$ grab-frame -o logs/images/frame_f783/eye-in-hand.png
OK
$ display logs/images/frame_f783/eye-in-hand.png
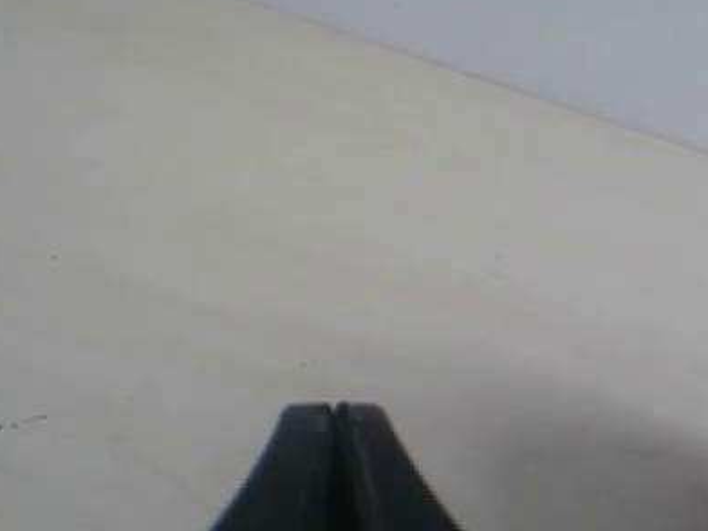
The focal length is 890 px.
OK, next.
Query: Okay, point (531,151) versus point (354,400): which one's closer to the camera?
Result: Should be point (354,400).
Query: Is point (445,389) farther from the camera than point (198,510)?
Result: Yep.
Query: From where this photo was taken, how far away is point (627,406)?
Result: 42.2 centimetres or so.
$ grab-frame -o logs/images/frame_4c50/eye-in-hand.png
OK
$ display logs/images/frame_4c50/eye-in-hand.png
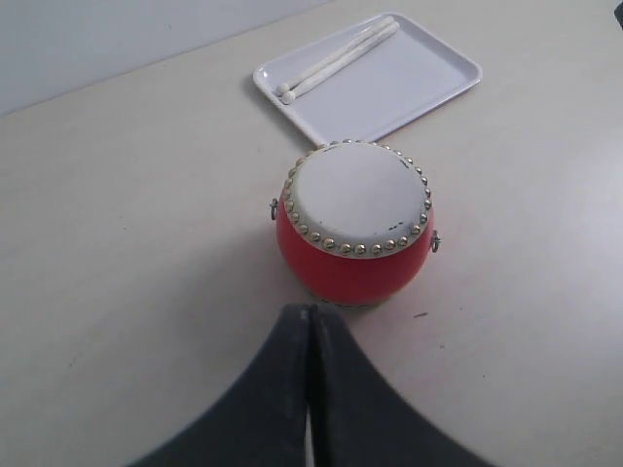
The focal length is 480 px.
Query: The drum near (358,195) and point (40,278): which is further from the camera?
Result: point (40,278)
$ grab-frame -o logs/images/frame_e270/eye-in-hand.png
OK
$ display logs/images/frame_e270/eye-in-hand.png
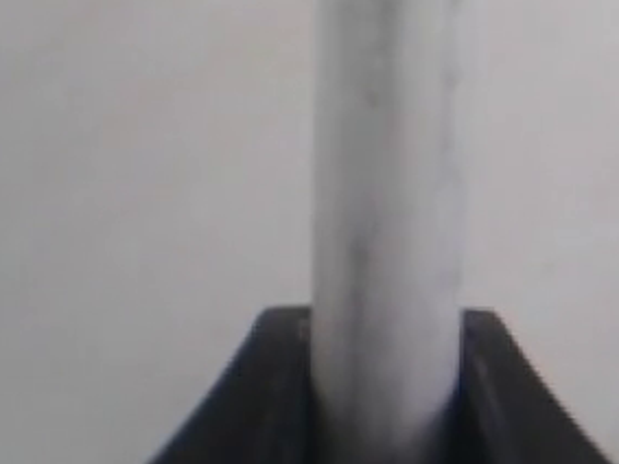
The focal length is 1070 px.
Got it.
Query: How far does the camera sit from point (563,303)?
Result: 31.9 centimetres.
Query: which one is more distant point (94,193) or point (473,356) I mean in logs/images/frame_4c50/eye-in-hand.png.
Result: It would be point (94,193).
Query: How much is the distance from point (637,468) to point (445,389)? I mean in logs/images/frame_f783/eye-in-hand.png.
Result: About 8.8 centimetres.
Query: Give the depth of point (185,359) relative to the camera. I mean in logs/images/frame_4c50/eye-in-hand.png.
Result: About 41.3 centimetres from the camera.
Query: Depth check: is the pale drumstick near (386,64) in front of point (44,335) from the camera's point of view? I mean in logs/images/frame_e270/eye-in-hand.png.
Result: Yep.
